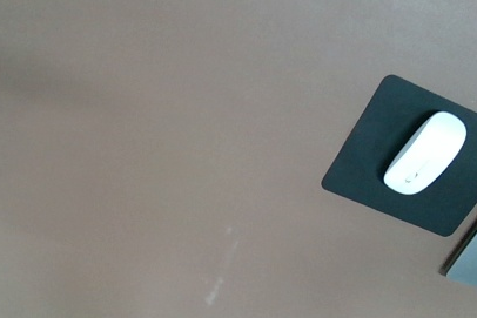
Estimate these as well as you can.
The actual length of the mouse at x=429, y=151 is close to 112 mm.
